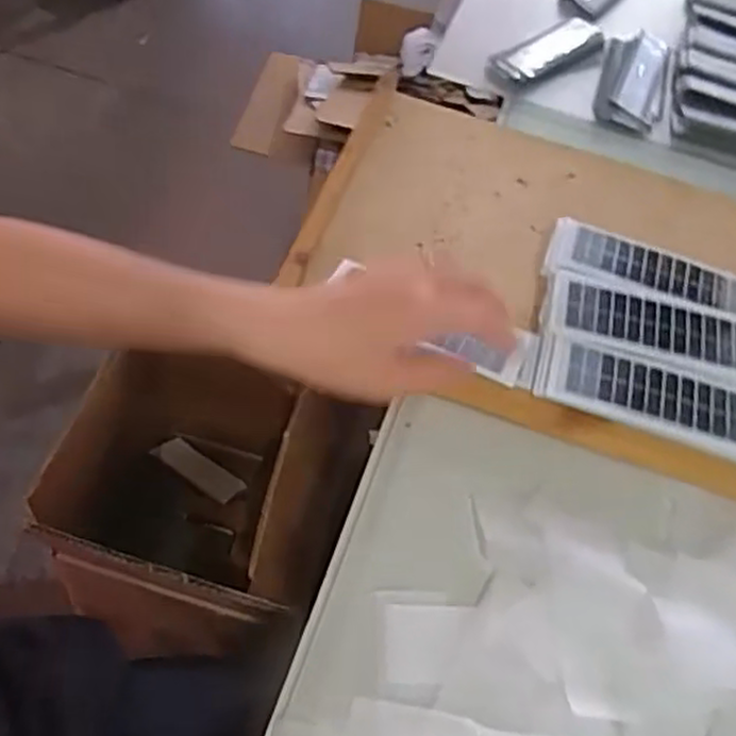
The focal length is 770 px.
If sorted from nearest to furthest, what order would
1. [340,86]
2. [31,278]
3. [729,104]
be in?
[31,278] → [729,104] → [340,86]

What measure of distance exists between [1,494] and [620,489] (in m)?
1.044

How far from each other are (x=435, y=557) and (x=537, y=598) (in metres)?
0.062

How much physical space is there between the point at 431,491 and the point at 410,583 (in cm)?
6.3

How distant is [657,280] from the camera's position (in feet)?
1.884

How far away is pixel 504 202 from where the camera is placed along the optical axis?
2.129 ft

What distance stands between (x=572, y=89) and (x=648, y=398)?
1.251 feet

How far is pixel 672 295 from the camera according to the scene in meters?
0.562

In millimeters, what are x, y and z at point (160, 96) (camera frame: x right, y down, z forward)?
(-488, -637, 1795)

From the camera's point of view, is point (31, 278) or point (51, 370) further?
point (51, 370)

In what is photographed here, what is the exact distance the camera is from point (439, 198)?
66.6cm

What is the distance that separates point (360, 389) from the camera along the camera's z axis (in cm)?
43.4

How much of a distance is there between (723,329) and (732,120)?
321mm

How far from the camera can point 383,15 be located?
1.140 meters

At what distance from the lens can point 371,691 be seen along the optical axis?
0.414m

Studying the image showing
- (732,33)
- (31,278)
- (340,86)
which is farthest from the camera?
(340,86)

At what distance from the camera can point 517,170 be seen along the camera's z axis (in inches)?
26.11

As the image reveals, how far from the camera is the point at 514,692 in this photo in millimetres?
413

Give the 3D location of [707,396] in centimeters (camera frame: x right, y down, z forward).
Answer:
(22.3, 1.9, 51.9)

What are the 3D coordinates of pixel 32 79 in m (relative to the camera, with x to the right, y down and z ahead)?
(-0.809, -0.696, 1.831)

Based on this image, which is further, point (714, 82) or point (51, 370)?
point (51, 370)

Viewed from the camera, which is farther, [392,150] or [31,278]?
[392,150]

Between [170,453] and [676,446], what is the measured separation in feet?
2.268
